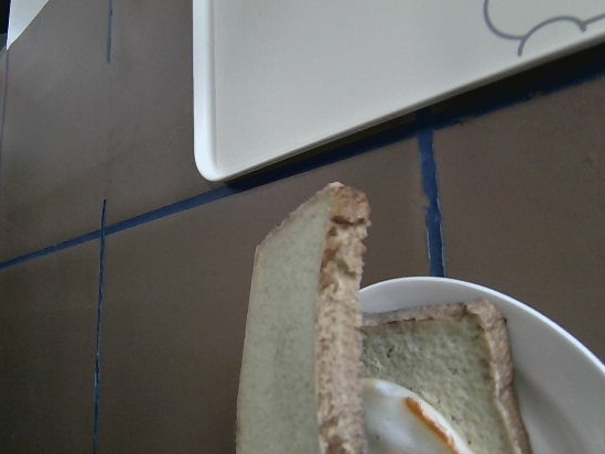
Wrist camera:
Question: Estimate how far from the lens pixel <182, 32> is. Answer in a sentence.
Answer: Pixel <182, 32> appears at a camera distance of 19.7 inches.

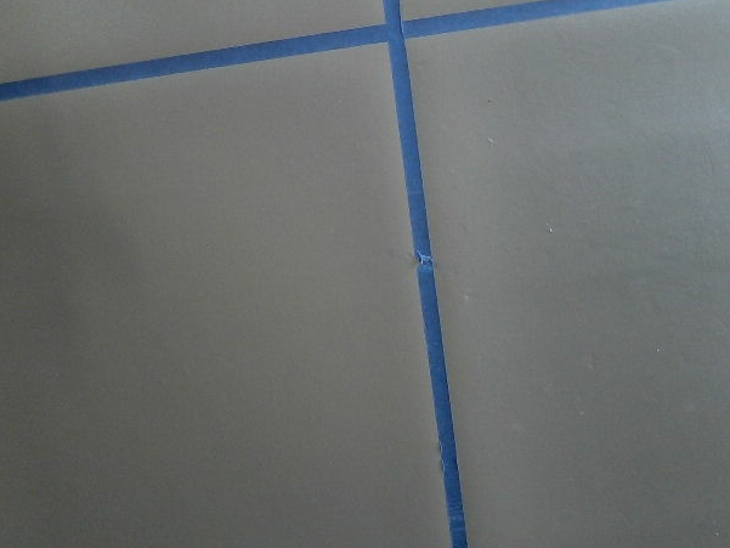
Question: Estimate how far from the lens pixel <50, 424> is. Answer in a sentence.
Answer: Pixel <50, 424> appears at a camera distance of 13.8 inches.

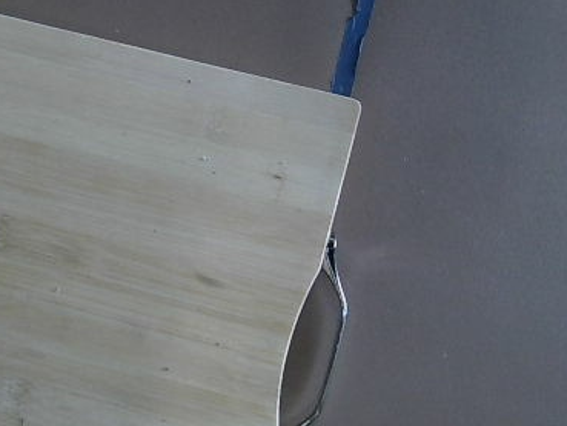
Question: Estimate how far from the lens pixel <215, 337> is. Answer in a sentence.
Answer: Pixel <215, 337> appears at a camera distance of 13.4 inches.

